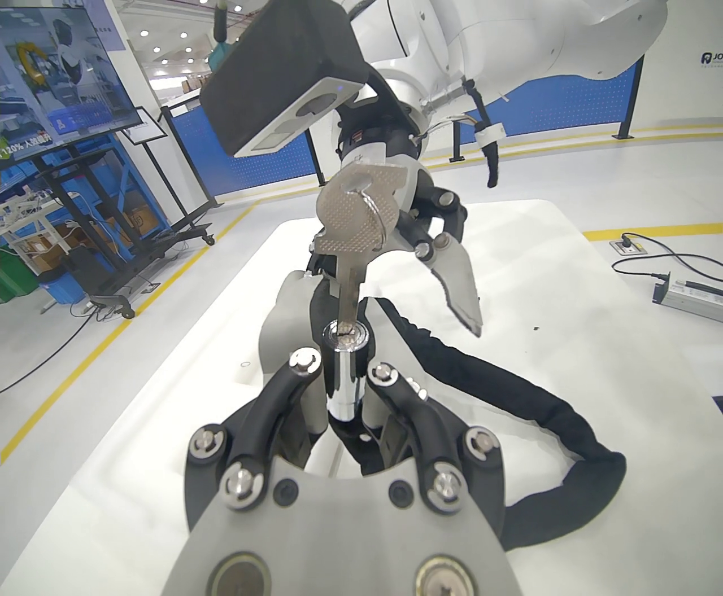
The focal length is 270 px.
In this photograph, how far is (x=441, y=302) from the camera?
36.3 cm

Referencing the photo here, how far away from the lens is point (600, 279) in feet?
1.096

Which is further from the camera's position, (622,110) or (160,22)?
(160,22)

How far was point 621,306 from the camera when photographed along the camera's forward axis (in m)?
0.295

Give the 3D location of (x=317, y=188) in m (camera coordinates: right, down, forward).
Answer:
(-0.316, -1.279, 2.999)

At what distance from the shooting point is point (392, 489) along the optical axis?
0.199ft

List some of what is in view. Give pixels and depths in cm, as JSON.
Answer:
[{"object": "key", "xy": [361, 209], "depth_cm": 8.3}, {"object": "lock", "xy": [343, 389], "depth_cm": 11.1}, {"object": "keyhole", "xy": [343, 334], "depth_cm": 10.6}]

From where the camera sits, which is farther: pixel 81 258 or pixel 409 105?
pixel 81 258

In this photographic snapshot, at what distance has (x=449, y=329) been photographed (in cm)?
32.4

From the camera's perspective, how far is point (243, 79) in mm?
97

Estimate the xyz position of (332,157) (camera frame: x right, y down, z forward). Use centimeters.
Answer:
(-14.7, -156.2, 287.8)

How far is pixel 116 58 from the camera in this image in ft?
7.380

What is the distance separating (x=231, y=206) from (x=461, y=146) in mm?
2638

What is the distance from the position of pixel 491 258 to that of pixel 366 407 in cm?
40.6

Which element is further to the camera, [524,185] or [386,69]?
[524,185]

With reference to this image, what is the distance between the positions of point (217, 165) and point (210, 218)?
25.30 inches

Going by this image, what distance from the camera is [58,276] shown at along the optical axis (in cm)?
204.1

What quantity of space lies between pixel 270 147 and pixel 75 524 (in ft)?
1.168
